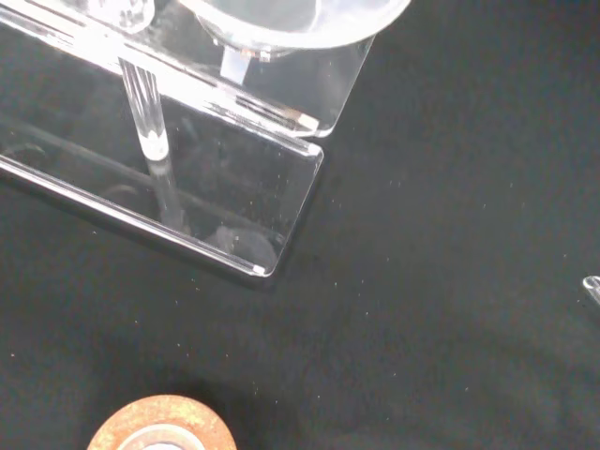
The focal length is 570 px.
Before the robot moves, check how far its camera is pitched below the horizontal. 70 degrees
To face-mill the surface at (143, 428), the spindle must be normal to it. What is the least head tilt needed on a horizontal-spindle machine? 74 degrees
